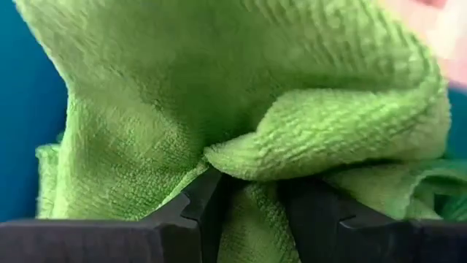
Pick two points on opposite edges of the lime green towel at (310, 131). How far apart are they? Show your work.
Actual size ~ 13.6 cm
Opposite edges: (65, 131), (447, 131)
Size in the image = 447 - 65 = 382 px
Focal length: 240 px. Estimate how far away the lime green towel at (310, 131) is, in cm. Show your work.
Depth = focal length * actual size / size in the image = 240 * 13.6 / 382 = 8.5 cm
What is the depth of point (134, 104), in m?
0.09
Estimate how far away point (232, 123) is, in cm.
9.3
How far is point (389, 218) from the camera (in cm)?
6.1
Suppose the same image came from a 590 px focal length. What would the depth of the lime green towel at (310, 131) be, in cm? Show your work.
Depth = focal length * actual size / size in the image = 590 * 13.6 / 382 = 21.0 cm
